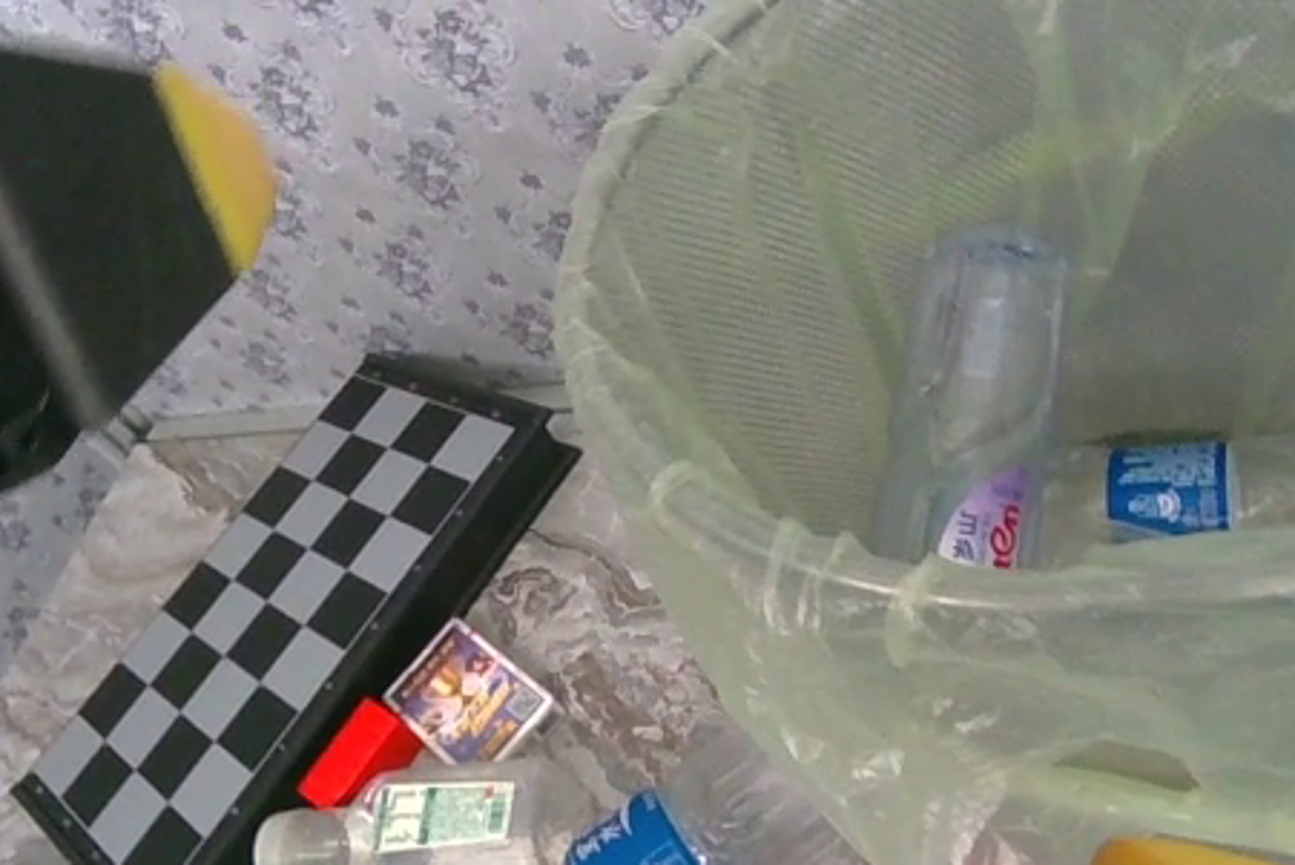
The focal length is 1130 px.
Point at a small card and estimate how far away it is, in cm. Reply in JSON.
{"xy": [466, 699], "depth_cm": 58.2}
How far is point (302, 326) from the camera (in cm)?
78.6
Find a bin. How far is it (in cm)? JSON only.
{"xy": [1135, 38], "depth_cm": 34.9}
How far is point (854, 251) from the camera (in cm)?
41.0
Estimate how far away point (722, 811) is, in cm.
43.5
